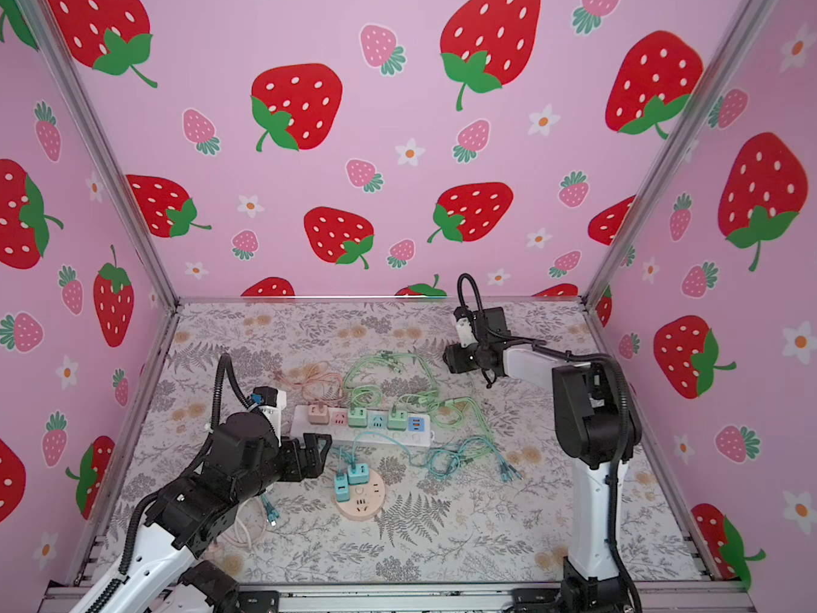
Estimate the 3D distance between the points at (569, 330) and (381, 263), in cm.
53.6
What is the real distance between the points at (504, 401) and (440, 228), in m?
0.453
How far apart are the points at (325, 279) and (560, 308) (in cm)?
66.1
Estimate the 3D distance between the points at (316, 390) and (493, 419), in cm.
41.6
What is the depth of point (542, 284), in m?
1.254
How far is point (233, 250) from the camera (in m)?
1.154
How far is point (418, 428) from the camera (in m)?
0.957
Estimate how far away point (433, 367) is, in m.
1.093
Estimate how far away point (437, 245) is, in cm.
114.7
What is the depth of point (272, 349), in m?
1.137
